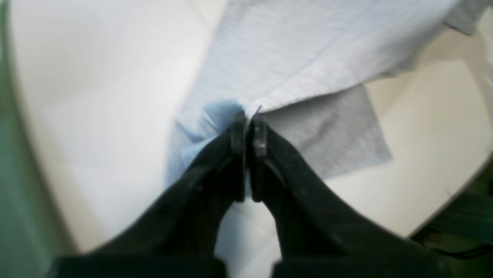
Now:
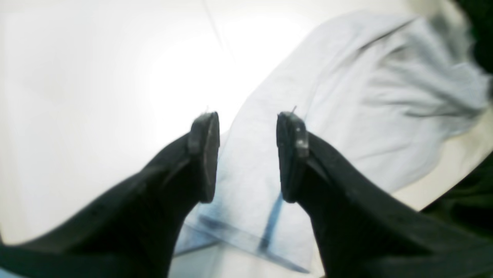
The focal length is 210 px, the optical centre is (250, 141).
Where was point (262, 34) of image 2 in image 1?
[275, 52]
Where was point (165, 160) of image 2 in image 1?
on the gripper
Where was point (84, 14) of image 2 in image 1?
[124, 92]
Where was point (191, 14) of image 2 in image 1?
[205, 58]
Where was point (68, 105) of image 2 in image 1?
[138, 172]
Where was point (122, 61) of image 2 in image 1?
[164, 123]
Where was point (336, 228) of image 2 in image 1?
on the gripper
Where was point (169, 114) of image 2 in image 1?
hidden
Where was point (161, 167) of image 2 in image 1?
on the gripper
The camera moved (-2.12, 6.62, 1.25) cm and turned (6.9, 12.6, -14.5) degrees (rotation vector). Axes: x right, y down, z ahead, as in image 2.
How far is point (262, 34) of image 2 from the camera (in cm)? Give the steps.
Match in image 1: (275, 52)
Lens distortion: small
Without the rotation = (275, 52) rotated by (-6.9, -12.6, 14.5) degrees = (246, 84)
Parallax in y = 84 - 34 = 50 px
Pixels from centre = 84 - 141 = -57 px
Depth = (focal length × move down - pixels from centre × move ahead) / parallax = (210 × 6.62 - (-57) × 1.25) / 50 = (1390.2 - (-71.25)) / 50 = 1461.45 / 50 = 29.2 cm
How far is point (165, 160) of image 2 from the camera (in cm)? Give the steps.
Match in image 1: it moves with the camera, so can't triangulate
Depth by eye ≈ 7.5 cm
